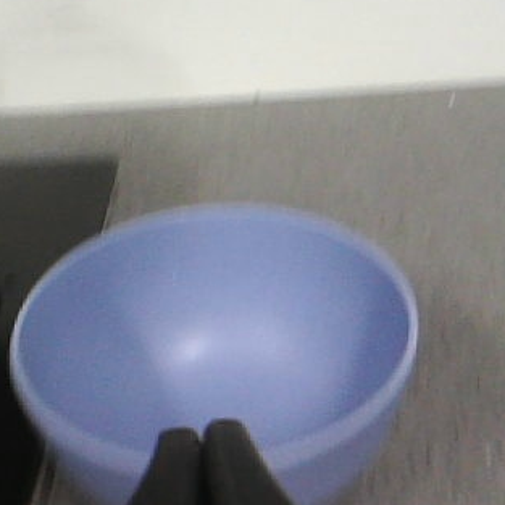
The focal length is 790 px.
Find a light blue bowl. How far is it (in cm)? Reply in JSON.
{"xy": [260, 317], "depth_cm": 37.3}
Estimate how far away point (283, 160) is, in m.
0.549
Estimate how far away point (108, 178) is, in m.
0.544
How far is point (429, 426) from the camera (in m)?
0.339
